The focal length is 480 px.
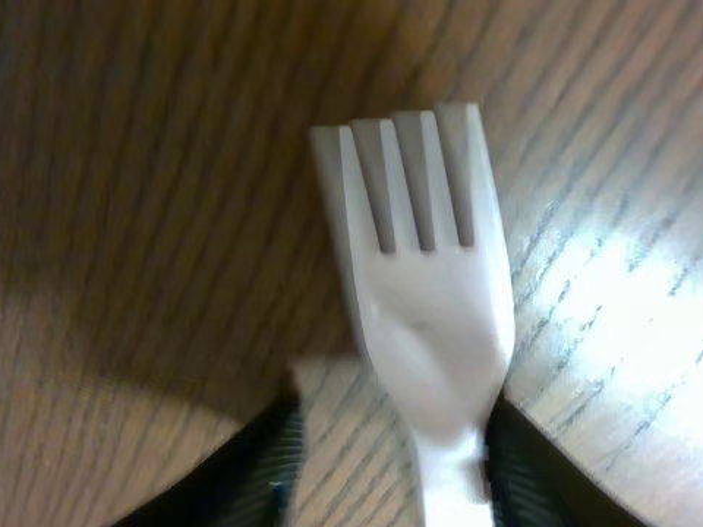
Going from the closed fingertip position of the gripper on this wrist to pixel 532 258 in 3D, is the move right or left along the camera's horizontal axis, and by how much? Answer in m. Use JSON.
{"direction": "right", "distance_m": 0.022}

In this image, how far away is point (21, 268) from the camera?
86 millimetres

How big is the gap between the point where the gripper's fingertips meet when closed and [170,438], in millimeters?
45

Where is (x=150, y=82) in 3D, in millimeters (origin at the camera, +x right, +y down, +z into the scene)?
(-29, -26, 70)

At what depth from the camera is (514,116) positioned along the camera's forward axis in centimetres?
6.7

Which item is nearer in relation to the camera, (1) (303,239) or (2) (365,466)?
(1) (303,239)

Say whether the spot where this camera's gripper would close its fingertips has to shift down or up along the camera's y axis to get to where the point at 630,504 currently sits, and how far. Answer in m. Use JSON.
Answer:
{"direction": "down", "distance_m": 0.019}

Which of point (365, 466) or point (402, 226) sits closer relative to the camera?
point (402, 226)

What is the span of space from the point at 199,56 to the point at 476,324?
0.192 feet

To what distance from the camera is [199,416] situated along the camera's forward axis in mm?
98

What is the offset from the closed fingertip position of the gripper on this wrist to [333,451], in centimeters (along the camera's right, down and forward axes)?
(-1.1, 0.5, 0.5)

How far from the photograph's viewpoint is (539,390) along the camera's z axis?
8.8cm

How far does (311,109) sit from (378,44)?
0.043ft

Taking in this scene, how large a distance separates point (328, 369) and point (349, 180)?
0.037m

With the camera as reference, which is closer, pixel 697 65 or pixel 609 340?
pixel 697 65

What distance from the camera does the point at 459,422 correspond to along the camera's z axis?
0.086 m

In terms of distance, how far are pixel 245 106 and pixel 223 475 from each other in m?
0.053

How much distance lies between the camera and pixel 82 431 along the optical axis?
10.2 centimetres

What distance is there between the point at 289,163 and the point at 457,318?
0.121ft

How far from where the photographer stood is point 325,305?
8.4cm

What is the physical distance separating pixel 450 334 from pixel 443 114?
0.117 ft

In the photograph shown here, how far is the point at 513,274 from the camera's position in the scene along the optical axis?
3.02 inches

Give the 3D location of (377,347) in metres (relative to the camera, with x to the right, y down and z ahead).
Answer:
(0.005, 0.015, 0.083)

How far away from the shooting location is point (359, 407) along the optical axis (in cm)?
9.4

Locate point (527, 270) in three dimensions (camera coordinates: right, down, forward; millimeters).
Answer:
(30, 1, 77)
